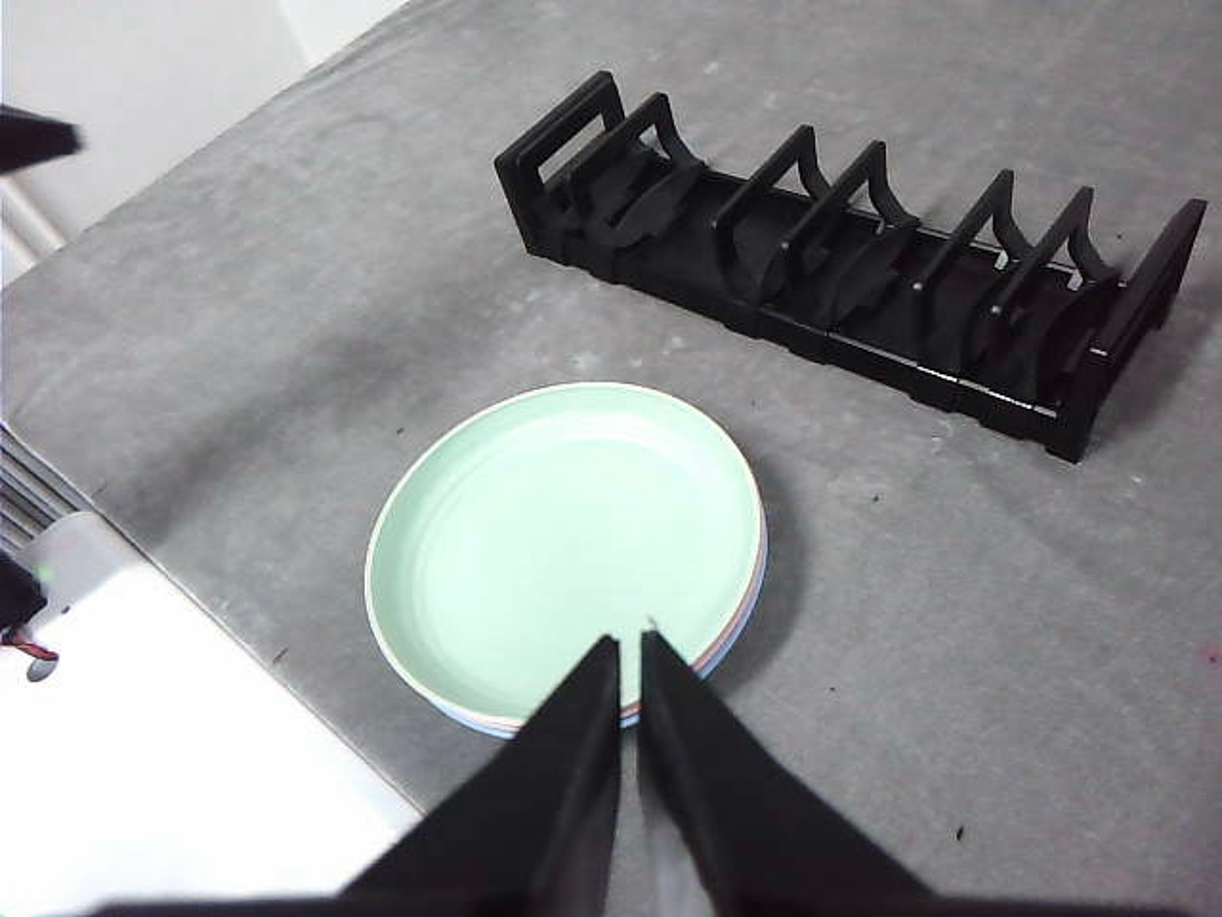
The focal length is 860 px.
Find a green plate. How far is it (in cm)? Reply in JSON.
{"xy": [587, 511], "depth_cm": 46.9}
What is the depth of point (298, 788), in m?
0.42
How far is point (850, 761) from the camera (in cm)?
37.1
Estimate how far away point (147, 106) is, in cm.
143.3
